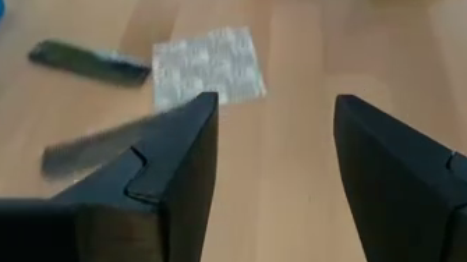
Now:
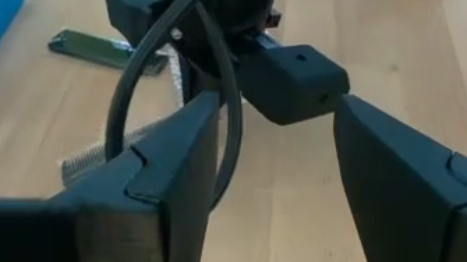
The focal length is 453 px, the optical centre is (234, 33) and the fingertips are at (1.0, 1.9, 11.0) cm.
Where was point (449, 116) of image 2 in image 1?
[439, 124]
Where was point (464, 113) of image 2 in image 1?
[454, 122]
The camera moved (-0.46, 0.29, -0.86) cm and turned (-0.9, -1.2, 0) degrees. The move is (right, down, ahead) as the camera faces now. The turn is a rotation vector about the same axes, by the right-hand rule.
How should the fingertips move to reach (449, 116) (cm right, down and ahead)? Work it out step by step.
Same point in image 1: (439, 124)
Lens distortion: small
With the camera's turn undone = (439, 124) rotated by (0.9, 1.2, 0) degrees = (450, 117)
Disparity in x = 450 - 449 = 1 px, too small to triangulate
Depth ≈ 32.4 cm
Right of the camera = (x - centre x) · depth / focal length = (449 - 234) · 32.4 / 453 = 15.4 cm
Down from the camera = (y - centre y) · depth / focal length = (116 - 33) · 32.4 / 453 = 5.9 cm
Offset = (right, down, depth) - fingertips = (15.4, 5.9, 32.4) - (1.0, 1.9, 11.0) = (14.4, 4.0, 21.4) cm
Would the fingertips close on that exact spot? no
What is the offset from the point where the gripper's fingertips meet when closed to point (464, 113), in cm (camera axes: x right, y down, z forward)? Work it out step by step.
Same point in image 1: (454, 122)
Lens distortion: small
With the camera's turn undone = (454, 122) rotated by (0.9, 1.2, 0) degrees = (465, 116)
Disparity in y = 116 - 113 = 3 px, too small to triangulate
Depth ≈ 32.4 cm
Right of the camera ≈ 16.7 cm
Down from the camera ≈ 5.8 cm
Offset = (right, down, depth) - fingertips = (16.7, 5.8, 32.4) - (1.0, 1.9, 11.0) = (15.7, 3.9, 21.4) cm
Would the fingertips close on that exact spot? no
